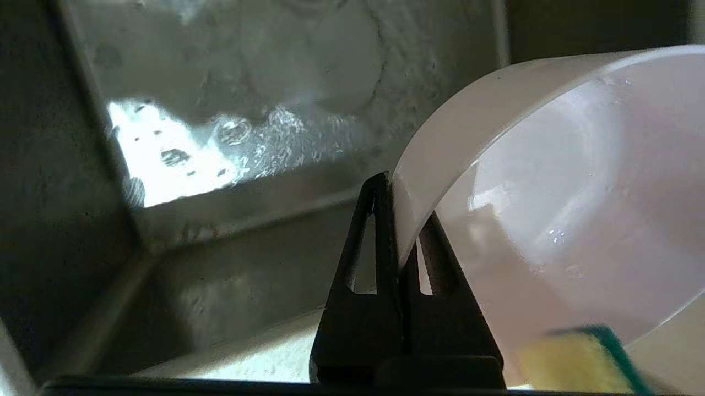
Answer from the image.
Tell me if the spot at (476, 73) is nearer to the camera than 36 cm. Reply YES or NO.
NO
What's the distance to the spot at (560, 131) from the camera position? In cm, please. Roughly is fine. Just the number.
15
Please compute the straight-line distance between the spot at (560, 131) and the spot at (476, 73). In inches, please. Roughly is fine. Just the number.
15
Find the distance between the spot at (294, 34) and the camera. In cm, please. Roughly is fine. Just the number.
39
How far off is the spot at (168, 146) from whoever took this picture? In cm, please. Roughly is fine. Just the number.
36
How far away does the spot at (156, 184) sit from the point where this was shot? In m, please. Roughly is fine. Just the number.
0.36
